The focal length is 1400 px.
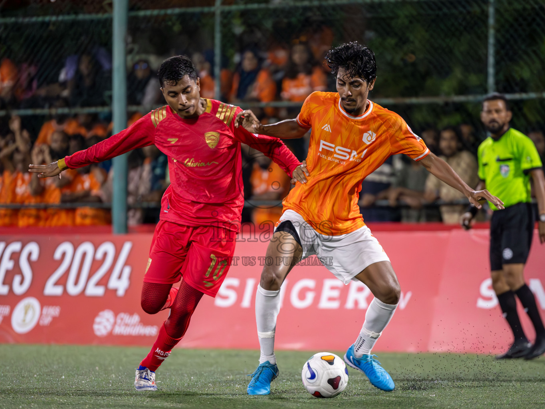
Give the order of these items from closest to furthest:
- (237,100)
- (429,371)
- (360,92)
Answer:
(360,92)
(429,371)
(237,100)

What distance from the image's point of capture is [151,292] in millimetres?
9624

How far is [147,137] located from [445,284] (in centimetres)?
575

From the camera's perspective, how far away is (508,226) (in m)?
13.9

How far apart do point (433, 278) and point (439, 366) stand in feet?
8.45

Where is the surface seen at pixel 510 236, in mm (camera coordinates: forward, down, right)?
(13869, 319, 2362)

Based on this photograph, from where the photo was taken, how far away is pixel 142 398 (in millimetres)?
8656

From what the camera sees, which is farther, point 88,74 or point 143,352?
point 88,74

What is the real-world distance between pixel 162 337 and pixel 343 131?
6.20ft

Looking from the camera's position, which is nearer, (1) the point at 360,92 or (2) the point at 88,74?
(1) the point at 360,92

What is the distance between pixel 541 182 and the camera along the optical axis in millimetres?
13908

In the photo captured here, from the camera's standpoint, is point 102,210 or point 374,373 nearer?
point 374,373

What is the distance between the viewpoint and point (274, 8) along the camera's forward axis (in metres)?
17.1

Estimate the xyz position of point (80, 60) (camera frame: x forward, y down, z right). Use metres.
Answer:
(18.48, -1.90, -2.53)

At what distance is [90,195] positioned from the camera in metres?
18.1

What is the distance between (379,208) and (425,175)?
0.83m

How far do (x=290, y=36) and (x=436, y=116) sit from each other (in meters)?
2.09

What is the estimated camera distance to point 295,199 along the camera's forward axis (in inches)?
381

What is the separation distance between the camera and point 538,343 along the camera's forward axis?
13.4m

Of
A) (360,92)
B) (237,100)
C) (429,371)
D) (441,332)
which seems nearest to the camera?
(360,92)

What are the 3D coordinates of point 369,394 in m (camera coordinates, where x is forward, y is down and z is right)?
(9.27, 1.25, 0.64)

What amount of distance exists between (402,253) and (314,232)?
5.70 meters

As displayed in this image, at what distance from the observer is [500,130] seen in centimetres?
1435
